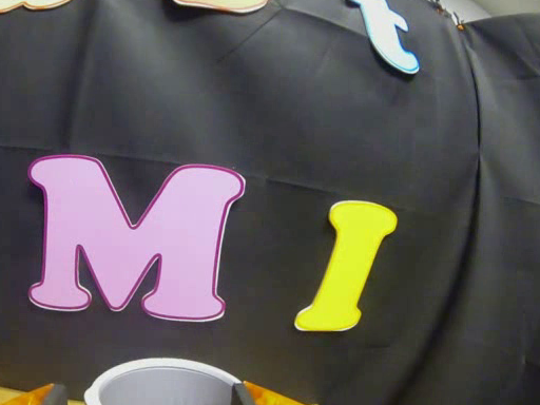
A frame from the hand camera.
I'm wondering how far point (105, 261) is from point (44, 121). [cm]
28.3 centimetres
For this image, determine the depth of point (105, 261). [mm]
496 millimetres
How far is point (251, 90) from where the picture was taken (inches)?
20.9 inches
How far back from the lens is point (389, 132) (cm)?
62.8 centimetres
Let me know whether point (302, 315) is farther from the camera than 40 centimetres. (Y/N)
Y
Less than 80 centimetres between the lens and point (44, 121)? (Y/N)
Y
